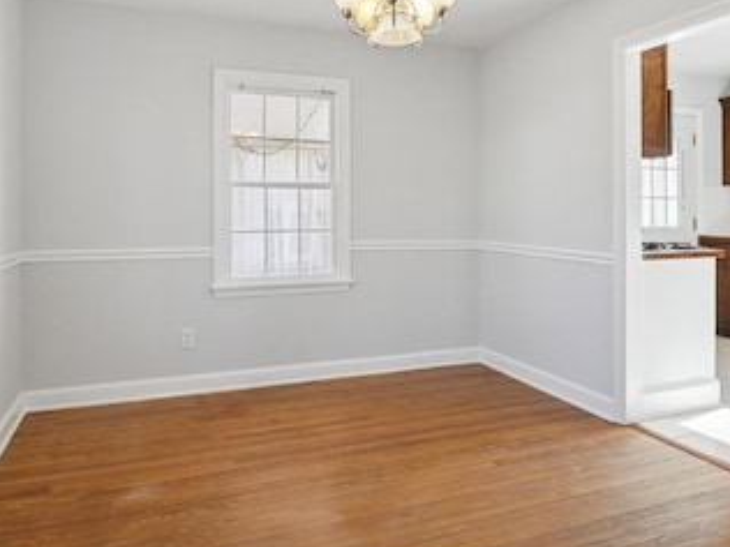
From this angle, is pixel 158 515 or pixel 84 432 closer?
pixel 158 515

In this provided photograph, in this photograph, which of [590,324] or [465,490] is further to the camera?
[590,324]

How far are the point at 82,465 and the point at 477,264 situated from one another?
308 cm

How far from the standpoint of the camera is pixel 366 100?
432 cm

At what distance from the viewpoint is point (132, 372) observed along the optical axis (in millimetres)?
3913

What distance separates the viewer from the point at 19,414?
3569 millimetres

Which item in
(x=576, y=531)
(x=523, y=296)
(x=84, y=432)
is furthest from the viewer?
(x=523, y=296)

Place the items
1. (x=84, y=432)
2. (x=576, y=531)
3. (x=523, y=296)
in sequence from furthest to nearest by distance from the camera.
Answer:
1. (x=523, y=296)
2. (x=84, y=432)
3. (x=576, y=531)

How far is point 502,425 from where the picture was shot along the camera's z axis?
11.4 ft

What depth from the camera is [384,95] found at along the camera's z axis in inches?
172

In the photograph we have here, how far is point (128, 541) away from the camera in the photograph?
2296 millimetres

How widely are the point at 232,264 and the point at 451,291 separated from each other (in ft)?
5.67

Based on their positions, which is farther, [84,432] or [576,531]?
[84,432]

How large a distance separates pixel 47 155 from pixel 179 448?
1.96 m

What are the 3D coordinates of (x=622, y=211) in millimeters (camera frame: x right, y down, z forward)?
(1447, -366, 3332)

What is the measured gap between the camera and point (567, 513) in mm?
2485

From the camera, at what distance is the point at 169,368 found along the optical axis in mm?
3998

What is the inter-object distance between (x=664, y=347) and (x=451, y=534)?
208 centimetres

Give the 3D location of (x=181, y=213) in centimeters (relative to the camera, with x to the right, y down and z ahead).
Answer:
(-122, -42, 395)

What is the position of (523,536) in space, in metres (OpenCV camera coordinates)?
(0.59, 0.96, 2.32)

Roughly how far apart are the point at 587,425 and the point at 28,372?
3.32 meters

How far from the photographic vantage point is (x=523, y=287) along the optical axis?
169 inches

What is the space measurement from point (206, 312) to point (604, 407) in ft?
8.41
